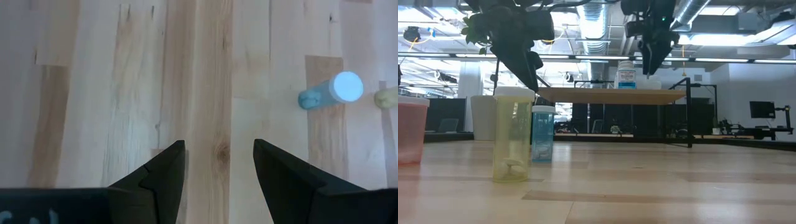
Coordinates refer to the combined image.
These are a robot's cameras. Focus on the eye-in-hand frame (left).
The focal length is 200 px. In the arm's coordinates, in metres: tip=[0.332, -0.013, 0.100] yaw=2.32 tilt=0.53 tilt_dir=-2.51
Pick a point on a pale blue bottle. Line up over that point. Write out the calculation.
Pale blue bottle: pixel (329, 91)
Spot straight below the gripper: (204, 150)
Error right in the image: about 0.107 m
Error up in the image: about 0.051 m
Image right, in the arm's axes = (cos(yaw), sin(yaw)) = (cos(2.32), sin(2.32)) = (-0.681, 0.732)
Image up, in the arm's axes = (-sin(yaw), cos(yaw)) = (-0.732, -0.681)
Move = error right * image right + error up * image up = 0.107 * (-0.681, 0.732) + 0.051 * (-0.732, -0.681) = (-0.110, 0.044) m
Target = tip + move = (0.332, -0.013) + (-0.110, 0.044) = (0.222, 0.031) m
Distance to move = sqrt((-0.110)^2 + 0.044^2) = 0.118 m
Lined up before the move (within 0.02 m)? 0.118 >= 0.02, so no
